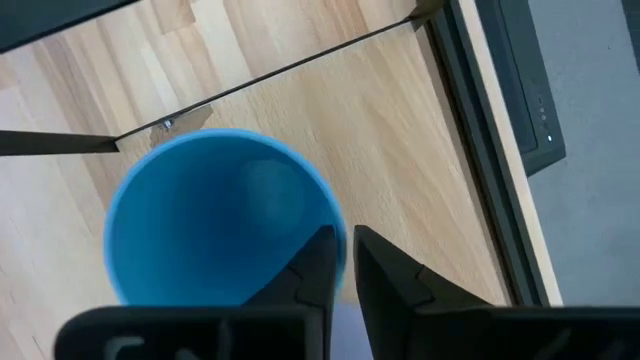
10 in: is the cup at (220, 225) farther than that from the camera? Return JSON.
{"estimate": false}
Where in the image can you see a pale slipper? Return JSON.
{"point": null}
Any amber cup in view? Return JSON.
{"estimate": false}
